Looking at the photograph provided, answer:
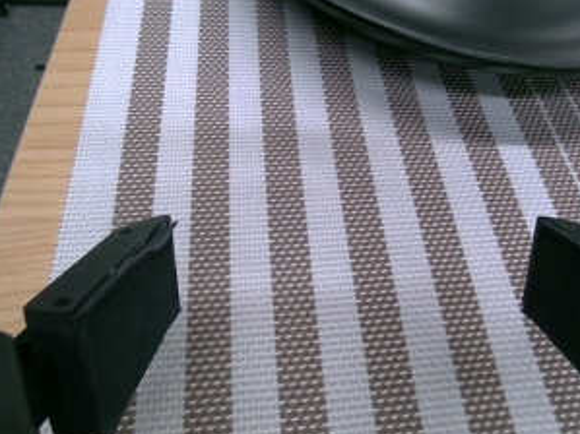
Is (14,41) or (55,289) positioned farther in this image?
(14,41)

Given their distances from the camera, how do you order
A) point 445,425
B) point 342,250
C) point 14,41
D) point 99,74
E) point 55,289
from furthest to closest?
point 14,41, point 99,74, point 342,250, point 445,425, point 55,289

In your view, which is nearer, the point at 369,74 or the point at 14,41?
the point at 369,74

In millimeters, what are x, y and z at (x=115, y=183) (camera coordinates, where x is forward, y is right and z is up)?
(132, -53, 10)

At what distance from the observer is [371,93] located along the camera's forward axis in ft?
0.494

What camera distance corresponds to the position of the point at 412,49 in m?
0.131

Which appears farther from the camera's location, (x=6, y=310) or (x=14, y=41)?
(x=14, y=41)

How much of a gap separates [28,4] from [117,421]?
1363mm

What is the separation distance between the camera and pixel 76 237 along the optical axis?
0.124 metres

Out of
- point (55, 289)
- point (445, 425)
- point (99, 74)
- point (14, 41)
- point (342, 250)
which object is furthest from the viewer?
point (14, 41)

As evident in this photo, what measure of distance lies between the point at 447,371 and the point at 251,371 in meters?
0.050

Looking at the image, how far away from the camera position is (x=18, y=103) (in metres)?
0.985

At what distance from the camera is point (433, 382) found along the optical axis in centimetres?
10.5

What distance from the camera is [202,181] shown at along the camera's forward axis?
133mm

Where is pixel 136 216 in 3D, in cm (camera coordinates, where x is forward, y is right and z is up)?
(12.7, -4.5, 0.0)

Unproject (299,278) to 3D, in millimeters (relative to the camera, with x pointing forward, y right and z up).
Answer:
(118, 3, -17)

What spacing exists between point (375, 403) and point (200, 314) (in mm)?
50

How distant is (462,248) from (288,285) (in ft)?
0.173

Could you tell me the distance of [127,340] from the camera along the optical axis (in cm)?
7.2

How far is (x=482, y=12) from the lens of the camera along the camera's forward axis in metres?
0.168

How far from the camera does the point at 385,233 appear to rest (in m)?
0.124

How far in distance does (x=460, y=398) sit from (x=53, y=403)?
88mm

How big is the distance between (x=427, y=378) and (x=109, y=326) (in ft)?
0.254
